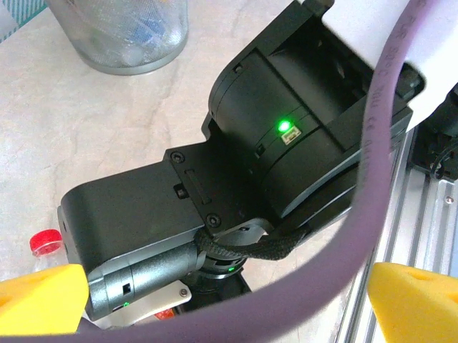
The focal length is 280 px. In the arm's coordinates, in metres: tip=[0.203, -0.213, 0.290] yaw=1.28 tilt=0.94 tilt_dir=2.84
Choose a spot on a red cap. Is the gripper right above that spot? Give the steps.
Red cap: pixel (45, 242)
Where the gripper would land: (223, 302)
Gap right in the picture ≈ -0.203 m
Gap up in the picture ≈ 0.067 m
Picture right, in the arm's axes = (cos(yaw), sin(yaw)) = (cos(1.28), sin(1.28)) = (0.287, 0.958)
Picture up, in the arm's axes = (-sin(yaw), cos(yaw)) = (-0.958, 0.287)
Move = gap right × picture right + gap up × picture up = -0.203 × (0.287, 0.958) + 0.067 × (-0.958, 0.287) = (-0.122, -0.175) m
Goal = tip + move = (0.203, -0.213) + (-0.122, -0.175) = (0.081, -0.388) m
Distance to move = √((-0.122)² + (-0.175)²) = 0.213 m
Lined up (within 0.02 m)? 0.213 ≥ 0.02, so no
